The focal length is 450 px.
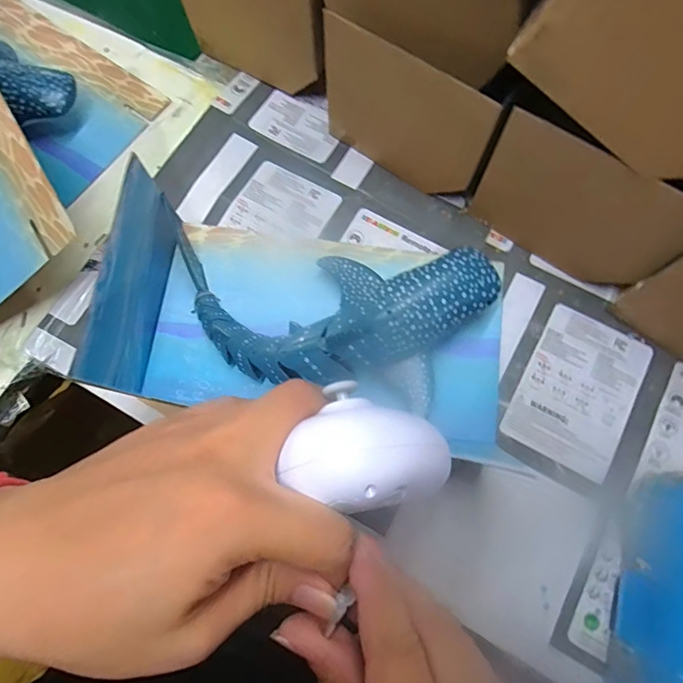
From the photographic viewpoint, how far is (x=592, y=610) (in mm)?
339

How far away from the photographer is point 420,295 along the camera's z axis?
0.314 metres

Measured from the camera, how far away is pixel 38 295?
41.8cm

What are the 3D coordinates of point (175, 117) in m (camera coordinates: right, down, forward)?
(-0.171, -0.231, 0.468)

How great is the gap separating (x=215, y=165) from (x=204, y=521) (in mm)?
393

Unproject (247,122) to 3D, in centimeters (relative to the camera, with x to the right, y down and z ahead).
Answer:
(-9.7, -22.5, 46.8)

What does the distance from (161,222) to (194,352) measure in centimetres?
10.5

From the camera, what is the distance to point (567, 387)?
38.7cm

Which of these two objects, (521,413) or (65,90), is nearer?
(521,413)

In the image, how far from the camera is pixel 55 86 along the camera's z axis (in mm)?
426

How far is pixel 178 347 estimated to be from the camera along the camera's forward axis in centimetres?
36.5

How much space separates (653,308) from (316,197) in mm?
313

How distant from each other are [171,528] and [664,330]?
414 mm

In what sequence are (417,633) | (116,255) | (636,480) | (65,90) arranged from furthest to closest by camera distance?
(65,90) → (636,480) → (116,255) → (417,633)

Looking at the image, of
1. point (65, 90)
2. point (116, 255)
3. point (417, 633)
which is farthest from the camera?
point (65, 90)

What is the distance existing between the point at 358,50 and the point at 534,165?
0.172m

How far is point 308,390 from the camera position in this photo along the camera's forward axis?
0.190 m

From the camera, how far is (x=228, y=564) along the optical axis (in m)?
0.144

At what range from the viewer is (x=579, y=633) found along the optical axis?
333 mm

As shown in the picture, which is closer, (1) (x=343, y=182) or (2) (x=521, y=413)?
(2) (x=521, y=413)

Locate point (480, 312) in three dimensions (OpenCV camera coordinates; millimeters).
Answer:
(100, -21, 327)

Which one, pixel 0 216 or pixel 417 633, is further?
pixel 0 216

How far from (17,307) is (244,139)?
269 mm
